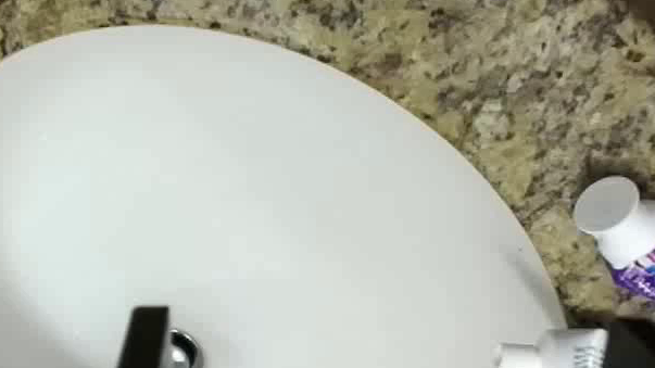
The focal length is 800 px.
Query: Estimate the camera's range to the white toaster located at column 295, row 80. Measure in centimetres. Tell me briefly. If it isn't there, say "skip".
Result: skip
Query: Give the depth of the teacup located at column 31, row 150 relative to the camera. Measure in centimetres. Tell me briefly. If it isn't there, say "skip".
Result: skip
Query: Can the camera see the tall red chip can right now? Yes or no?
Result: no
